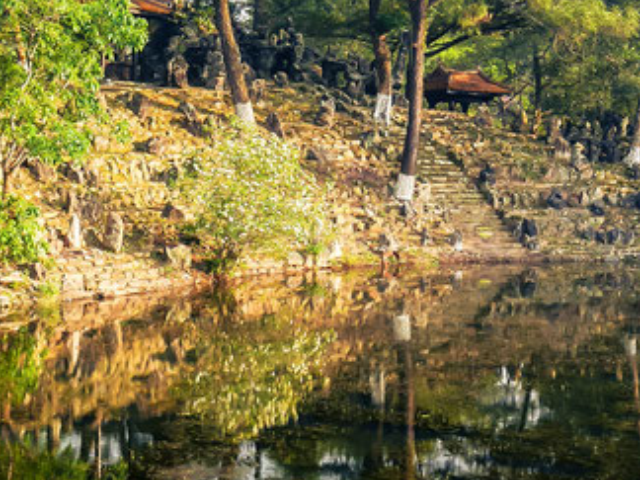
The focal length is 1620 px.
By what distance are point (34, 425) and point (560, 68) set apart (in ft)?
118

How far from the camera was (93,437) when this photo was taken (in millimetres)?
17577

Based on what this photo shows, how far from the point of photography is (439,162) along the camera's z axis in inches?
1895

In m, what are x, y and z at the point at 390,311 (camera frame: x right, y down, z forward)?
(1.01, 1.27, 30.90)

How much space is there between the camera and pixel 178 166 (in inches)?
1465

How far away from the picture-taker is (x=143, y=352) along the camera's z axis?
24.1m

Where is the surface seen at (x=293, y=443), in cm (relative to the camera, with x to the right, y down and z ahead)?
(-41, 216, 1795)

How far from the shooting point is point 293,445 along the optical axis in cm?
1785

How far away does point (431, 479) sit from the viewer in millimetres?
16650

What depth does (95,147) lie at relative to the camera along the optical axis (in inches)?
1399

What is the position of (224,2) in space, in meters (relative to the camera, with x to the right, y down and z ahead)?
(-2.71, -6.28, 43.63)

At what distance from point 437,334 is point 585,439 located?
8.56 meters

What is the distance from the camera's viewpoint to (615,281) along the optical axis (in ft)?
127

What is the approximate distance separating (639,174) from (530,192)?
4798 millimetres

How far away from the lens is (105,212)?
107ft

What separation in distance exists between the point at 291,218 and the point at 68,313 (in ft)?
30.5
